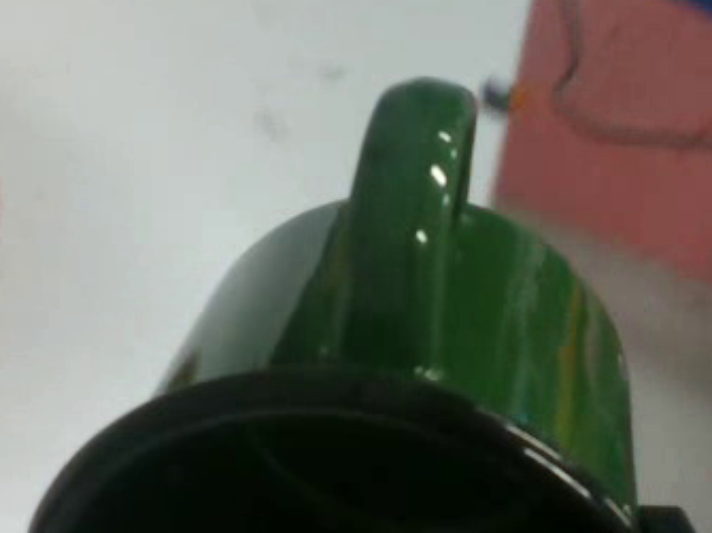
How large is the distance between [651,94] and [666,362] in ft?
1.03

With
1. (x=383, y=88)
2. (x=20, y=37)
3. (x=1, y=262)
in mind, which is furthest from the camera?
(x=383, y=88)

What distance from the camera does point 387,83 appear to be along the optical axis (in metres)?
0.53

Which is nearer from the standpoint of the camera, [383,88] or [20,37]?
[20,37]

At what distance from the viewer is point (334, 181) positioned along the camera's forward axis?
1.625ft

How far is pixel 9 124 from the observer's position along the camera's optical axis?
1.470ft

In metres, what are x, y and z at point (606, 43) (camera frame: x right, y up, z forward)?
(0.213, 0.189, 1.100)

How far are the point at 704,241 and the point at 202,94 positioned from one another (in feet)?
3.03

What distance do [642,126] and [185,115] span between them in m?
0.78

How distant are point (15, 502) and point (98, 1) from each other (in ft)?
0.64

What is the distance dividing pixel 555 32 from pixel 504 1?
538 millimetres

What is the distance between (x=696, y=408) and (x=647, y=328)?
97 mm

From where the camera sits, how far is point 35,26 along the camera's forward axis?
1.544ft

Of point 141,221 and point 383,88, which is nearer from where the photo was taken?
point 141,221

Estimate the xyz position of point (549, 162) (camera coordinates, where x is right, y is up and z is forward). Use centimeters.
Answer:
(18.7, 10.1, 124.7)

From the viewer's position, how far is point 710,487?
1.27 metres

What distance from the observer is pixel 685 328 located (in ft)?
4.43

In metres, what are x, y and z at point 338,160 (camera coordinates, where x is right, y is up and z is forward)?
(-0.007, 0.041, 0.501)

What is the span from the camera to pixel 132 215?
0.45m

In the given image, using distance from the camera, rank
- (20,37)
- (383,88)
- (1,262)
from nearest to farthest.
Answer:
(1,262), (20,37), (383,88)

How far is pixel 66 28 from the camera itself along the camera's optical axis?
0.48 meters

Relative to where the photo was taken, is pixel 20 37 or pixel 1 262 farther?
pixel 20 37

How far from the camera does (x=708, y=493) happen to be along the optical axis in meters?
1.26
